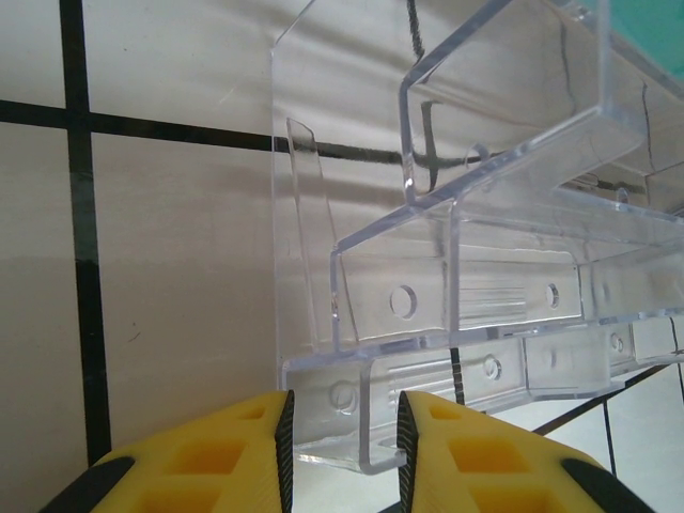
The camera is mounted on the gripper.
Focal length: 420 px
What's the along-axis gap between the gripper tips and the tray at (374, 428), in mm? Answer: I'd say 12 mm.
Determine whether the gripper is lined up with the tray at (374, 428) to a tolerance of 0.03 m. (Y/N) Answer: Y
